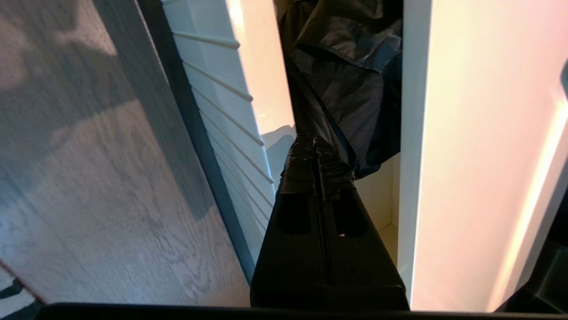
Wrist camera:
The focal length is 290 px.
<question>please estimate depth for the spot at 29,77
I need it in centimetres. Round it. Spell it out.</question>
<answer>forty centimetres</answer>
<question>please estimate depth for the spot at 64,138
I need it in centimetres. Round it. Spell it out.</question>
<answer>forty-four centimetres</answer>
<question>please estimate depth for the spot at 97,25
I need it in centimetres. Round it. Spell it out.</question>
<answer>forty-one centimetres</answer>
